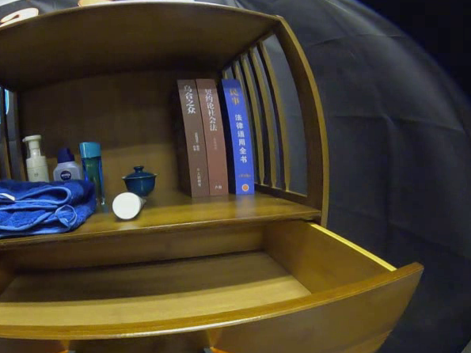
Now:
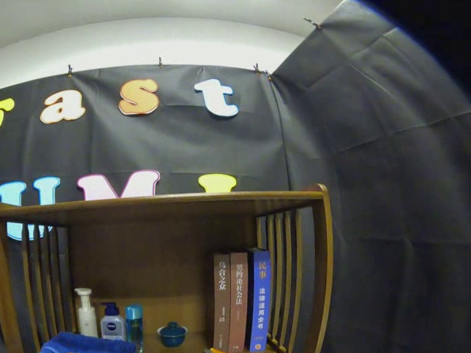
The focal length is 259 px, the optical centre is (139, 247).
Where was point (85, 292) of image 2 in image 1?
[33, 137]
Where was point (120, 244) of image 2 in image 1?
[73, 100]
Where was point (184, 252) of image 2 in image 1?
[145, 101]
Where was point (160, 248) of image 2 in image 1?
[117, 98]
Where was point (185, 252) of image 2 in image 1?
[146, 101]
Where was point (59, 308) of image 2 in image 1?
[6, 168]
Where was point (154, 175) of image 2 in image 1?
hidden
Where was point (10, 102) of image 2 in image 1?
out of view
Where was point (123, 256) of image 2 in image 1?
[76, 111]
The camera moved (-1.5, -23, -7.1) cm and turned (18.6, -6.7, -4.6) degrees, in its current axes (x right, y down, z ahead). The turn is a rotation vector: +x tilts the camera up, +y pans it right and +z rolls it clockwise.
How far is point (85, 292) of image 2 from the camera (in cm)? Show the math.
Match in image 1: (33, 137)
Lens distortion: too large to triangulate
Depth ≈ 60.6 cm
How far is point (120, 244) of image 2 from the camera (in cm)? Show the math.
Match in image 1: (73, 100)
Lens distortion: too large to triangulate
Depth ≈ 73.3 cm
